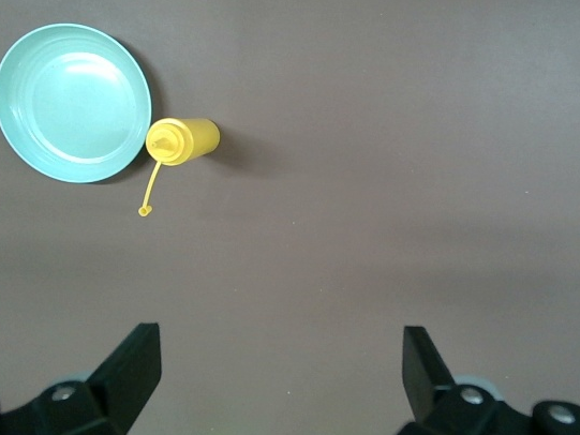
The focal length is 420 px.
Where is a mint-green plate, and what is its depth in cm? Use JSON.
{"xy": [72, 95], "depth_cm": 53.7}
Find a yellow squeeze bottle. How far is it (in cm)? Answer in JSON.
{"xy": [175, 141], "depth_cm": 40.9}
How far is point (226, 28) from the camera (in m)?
0.529
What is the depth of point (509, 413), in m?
0.105
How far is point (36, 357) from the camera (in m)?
0.609
